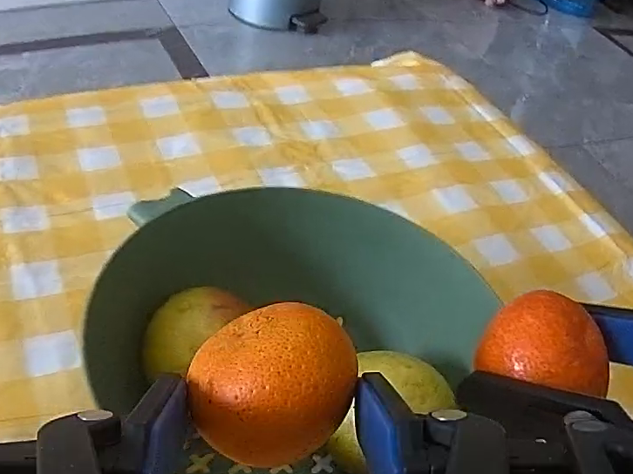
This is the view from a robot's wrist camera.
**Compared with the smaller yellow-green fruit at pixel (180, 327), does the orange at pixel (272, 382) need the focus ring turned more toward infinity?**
no

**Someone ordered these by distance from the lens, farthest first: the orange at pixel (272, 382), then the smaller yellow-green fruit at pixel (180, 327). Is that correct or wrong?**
wrong

